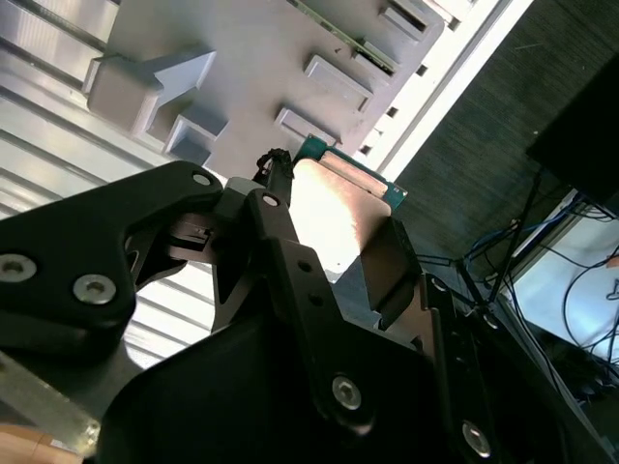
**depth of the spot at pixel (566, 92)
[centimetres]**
around 109.8 cm

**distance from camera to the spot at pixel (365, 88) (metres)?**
around 0.303 m

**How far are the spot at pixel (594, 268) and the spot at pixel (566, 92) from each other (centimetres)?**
around 58.1 cm

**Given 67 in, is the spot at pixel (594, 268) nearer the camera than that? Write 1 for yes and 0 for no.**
1

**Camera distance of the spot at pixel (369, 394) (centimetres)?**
around 6.7 cm

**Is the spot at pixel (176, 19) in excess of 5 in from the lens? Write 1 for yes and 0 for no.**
1

